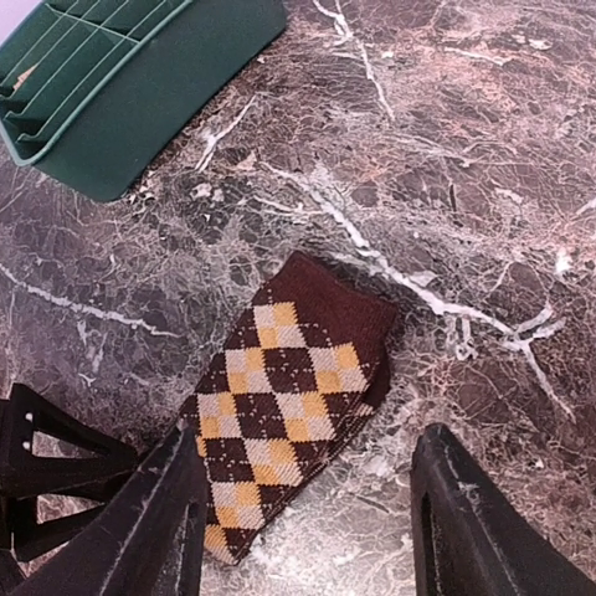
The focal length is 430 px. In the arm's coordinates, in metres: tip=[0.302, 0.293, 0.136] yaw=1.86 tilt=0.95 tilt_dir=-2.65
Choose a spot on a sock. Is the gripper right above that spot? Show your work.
Sock: pixel (293, 397)
Going straight down, the gripper lands at: (382, 441)
Gap right in the image: about -0.041 m
Gap up in the image: about 0.021 m
Image right, in the arm's axes = (cos(yaw), sin(yaw)) = (cos(1.86), sin(1.86)) = (-0.285, 0.958)
Image up, in the arm's axes = (-sin(yaw), cos(yaw)) = (-0.958, -0.285)
Move = gap right * image right + gap up * image up = -0.041 * (-0.285, 0.958) + 0.021 * (-0.958, -0.285) = (-0.008, -0.045) m
New position = tip + move = (0.302, 0.293) + (-0.008, -0.045) = (0.294, 0.248) m
Length of the move = sqrt((-0.008)^2 + (-0.045)^2) = 0.046 m
Lined up (within 0.02 m)? 0.046 >= 0.02, so no
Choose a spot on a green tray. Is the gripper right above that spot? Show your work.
Green tray: pixel (169, 87)
Going straight down, the gripper lands at: (382, 441)
Gap right in the image: about -0.125 m
Gap up in the image: about 0.223 m
Image right, in the arm's axes = (cos(yaw), sin(yaw)) = (cos(1.86), sin(1.86)) = (-0.285, 0.958)
Image up, in the arm's axes = (-sin(yaw), cos(yaw)) = (-0.958, -0.285)
Move = gap right * image right + gap up * image up = -0.125 * (-0.285, 0.958) + 0.223 * (-0.958, -0.285) = (-0.178, -0.183) m
New position = tip + move = (0.302, 0.293) + (-0.178, -0.183) = (0.124, 0.110) m
Length of the move = sqrt((-0.178)^2 + (-0.183)^2) = 0.255 m
Lined up (within 0.02 m)? 0.255 >= 0.02, so no
